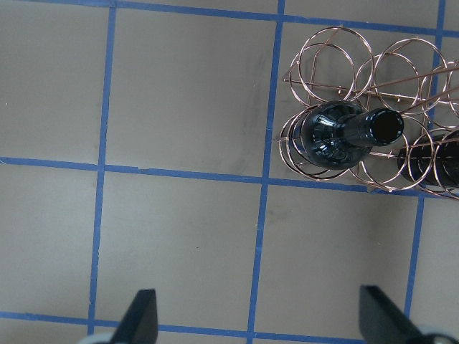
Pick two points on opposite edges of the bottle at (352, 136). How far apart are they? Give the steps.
Actual size: about 6.4 cm
Opposite edges: (331, 102), (365, 156)
Size in pixels = sqrt((365 - 331)^2 + (156 - 102)^2) = 64 px
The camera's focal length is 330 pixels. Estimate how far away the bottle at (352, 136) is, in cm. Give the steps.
Depth = focal length * actual size / size in pixels = 330 * 6.4 / 64 = 33.0 cm
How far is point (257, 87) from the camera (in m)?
0.491
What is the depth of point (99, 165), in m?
0.497
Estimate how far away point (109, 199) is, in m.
0.500
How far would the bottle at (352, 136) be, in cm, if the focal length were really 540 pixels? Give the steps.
Depth = focal length * actual size / size in pixels = 540 * 6.4 / 64 = 54.0 cm
